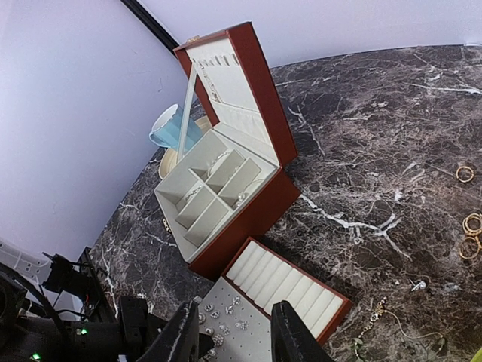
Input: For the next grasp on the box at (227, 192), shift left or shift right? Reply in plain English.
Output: To line up with the box at (227, 192), the gripper must shift left.
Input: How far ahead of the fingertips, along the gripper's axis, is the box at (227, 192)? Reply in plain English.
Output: The approach depth from the fingertips to the box at (227, 192) is about 289 millimetres.
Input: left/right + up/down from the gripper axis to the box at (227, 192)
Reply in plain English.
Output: To center the box at (227, 192) on the tool axis, the gripper moves 12 millimetres left and 100 millimetres down.
